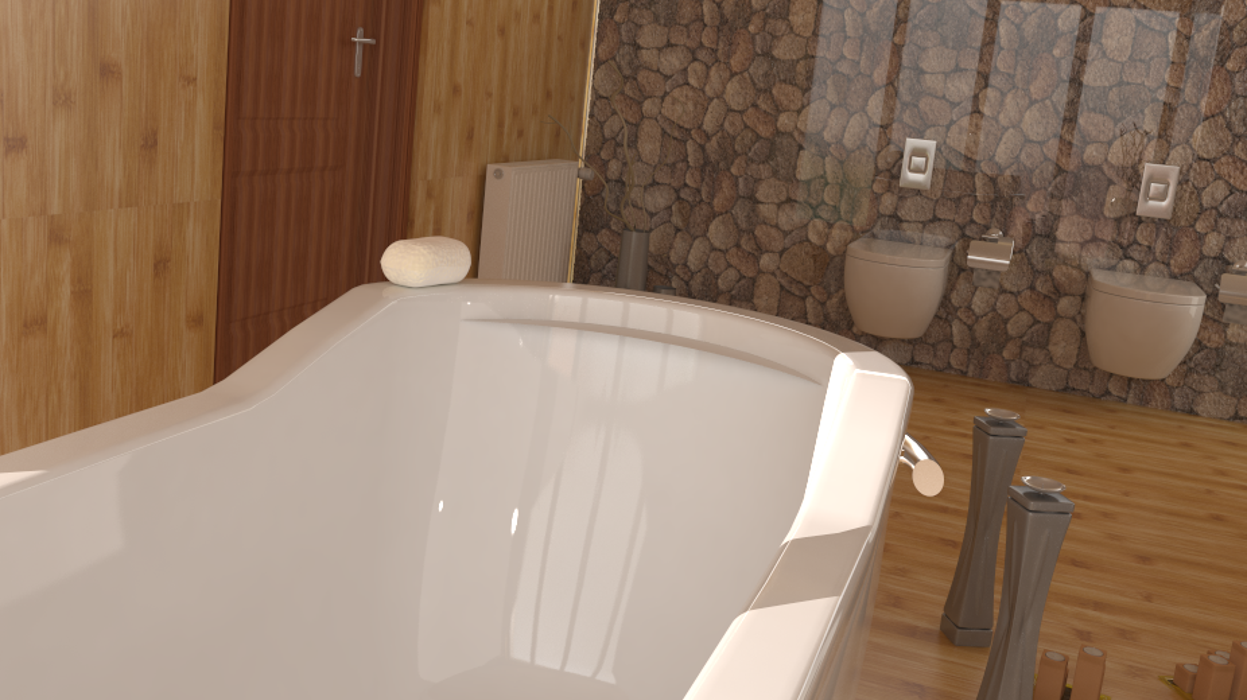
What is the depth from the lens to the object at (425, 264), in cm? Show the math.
Edges: (380, 265), (470, 256)
Physical size parallel to the image plane ≈ 14.7 cm
Apparent size = √((470 - 380)² + (265 - 256)²) = 90 px
Focal length ≈ 1190 px
Depth = focal length × physical size / apparent size = 1190 × 14.7 / 90 = 194.4 cm
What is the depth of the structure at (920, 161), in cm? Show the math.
Edges: (921, 139), (915, 189)
Physical size parallel to the image plane ≈ 20.2 cm
Apparent size = √((921 - 915)² + (189 - 139)²) = 50 px
Depth = focal length × physical size / apparent size = 1190 × 20.2 / 50 = 480.8 cm
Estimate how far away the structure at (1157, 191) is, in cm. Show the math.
Edges: (1162, 164), (1153, 217)
Physical size parallel to the image plane ≈ 20.4 cm
Apparent size = √((1162 - 1153)² + (217 - 164)²) = 54 px
Depth = focal length × physical size / apparent size = 1190 × 20.4 / 54 = 449.6 cm
